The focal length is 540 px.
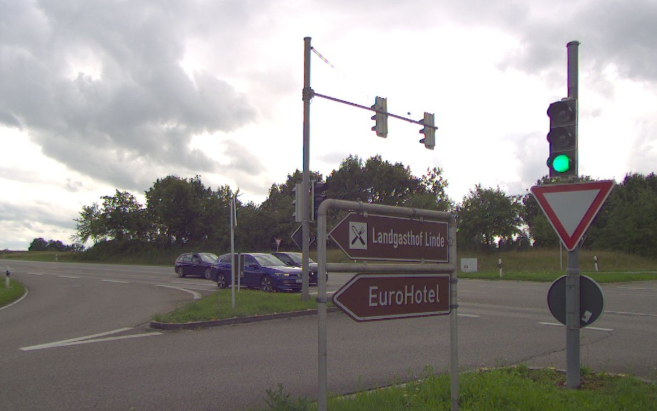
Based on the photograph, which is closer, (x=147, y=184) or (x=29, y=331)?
(x=29, y=331)

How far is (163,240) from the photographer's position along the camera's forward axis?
231ft

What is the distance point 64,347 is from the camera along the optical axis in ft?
26.7

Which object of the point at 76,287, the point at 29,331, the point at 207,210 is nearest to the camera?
the point at 29,331

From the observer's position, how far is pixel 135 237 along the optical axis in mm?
72324

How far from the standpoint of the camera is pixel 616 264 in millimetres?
6275

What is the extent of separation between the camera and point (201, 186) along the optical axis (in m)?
72.4

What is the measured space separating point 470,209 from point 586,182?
45.8m

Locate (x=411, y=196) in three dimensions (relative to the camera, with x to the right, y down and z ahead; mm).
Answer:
(8229, -810, 56734)

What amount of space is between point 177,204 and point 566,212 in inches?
2518

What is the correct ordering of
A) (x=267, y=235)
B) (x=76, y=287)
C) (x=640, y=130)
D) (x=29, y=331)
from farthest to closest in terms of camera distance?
(x=267, y=235) > (x=76, y=287) > (x=29, y=331) > (x=640, y=130)

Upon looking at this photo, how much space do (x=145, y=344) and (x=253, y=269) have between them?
40.7 feet

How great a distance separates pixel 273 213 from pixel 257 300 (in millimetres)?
45129

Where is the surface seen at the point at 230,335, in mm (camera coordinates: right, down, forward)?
(-1789, 2290, 9629)

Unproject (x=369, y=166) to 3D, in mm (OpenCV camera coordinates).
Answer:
(5078, -4709, 71470)

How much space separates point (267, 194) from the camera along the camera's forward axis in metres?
73.0

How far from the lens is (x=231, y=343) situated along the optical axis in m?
8.85

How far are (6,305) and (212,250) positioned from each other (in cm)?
4711

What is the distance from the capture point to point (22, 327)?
10.3 m

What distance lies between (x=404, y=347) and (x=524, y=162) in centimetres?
371

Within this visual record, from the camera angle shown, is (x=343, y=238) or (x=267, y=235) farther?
(x=267, y=235)

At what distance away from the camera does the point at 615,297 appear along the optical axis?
20.5 ft

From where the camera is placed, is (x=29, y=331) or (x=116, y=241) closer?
(x=29, y=331)
